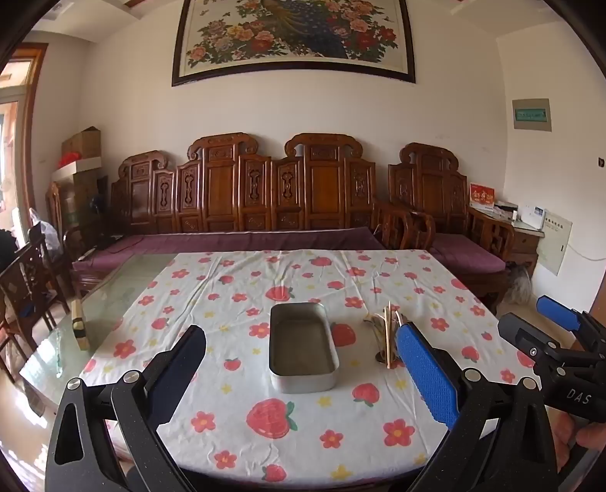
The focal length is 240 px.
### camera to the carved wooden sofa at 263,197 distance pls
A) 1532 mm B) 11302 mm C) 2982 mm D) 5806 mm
A)

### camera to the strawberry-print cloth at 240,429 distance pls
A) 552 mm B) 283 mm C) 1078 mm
B)

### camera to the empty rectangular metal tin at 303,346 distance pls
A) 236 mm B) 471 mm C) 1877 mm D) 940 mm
B)

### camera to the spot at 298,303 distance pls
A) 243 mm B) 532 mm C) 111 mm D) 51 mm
B)

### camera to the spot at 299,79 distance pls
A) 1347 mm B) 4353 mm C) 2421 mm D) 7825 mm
A)

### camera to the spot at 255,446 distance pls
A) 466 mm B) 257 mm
B)

